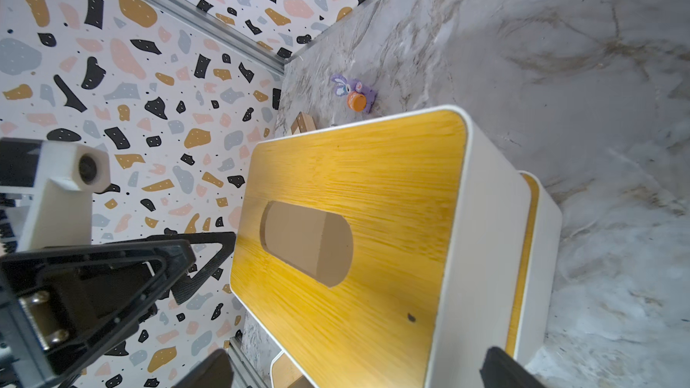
How does the arm need to move the fingertips, in the gripper frame, to reach the small toy located at (361, 95)? -> right: 0.3cm; up: 6.5cm; forward: 36.5cm
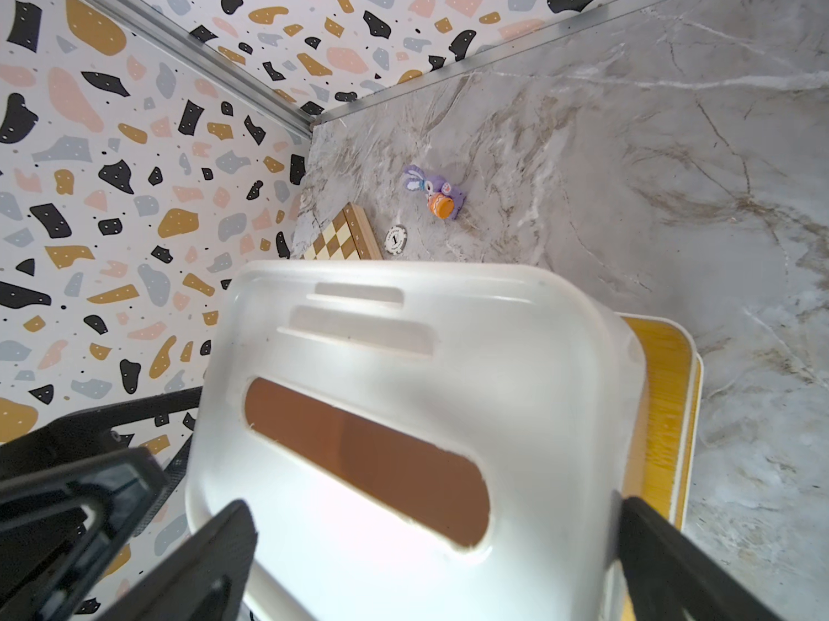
How does the arm need to move the fingertips, in the gripper frame, to reach the small toy located at (445, 195)? -> right: 0.8cm; up: 0.3cm; forward: 38.8cm
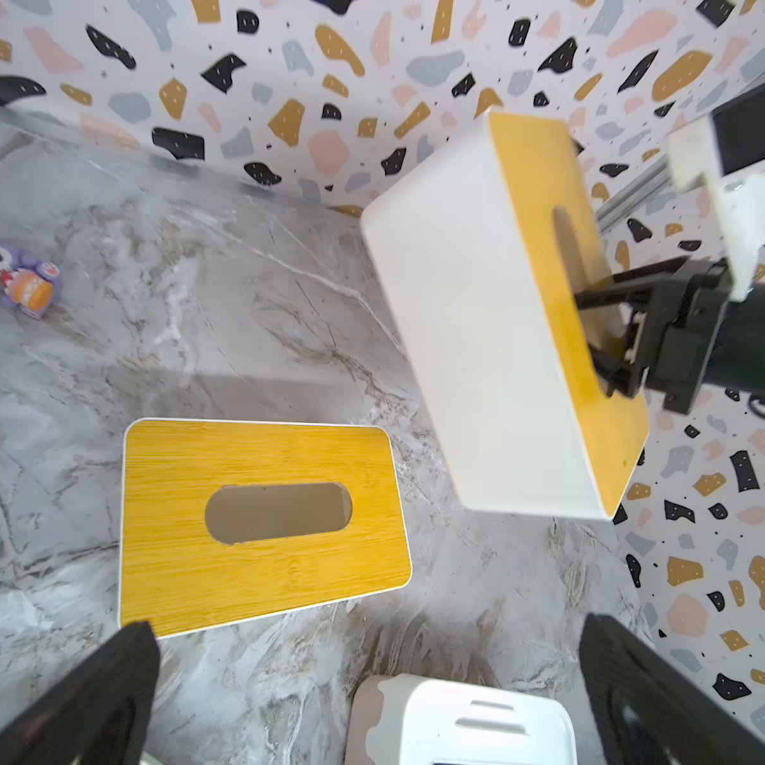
How does the arm need to move the fingertips, in the gripper frame, to reach the purple bunny toy located at (29, 277)? -> left: 26.7cm; up: 1.6cm; forward: 27.6cm
